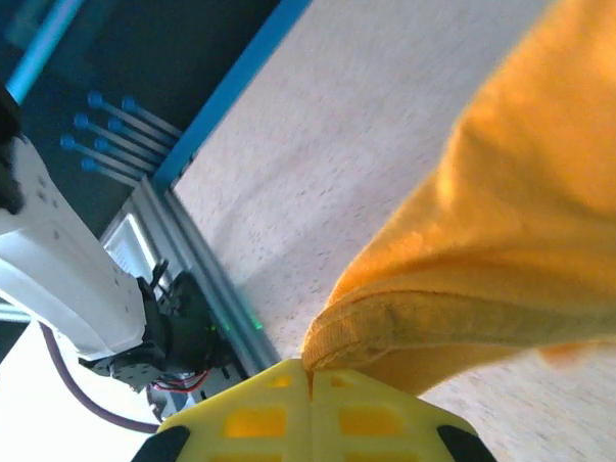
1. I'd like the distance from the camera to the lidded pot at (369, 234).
not in frame
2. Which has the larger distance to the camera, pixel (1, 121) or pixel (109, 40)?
pixel (109, 40)
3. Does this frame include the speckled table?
yes
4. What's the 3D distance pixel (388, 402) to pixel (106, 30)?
approximately 23.2 in
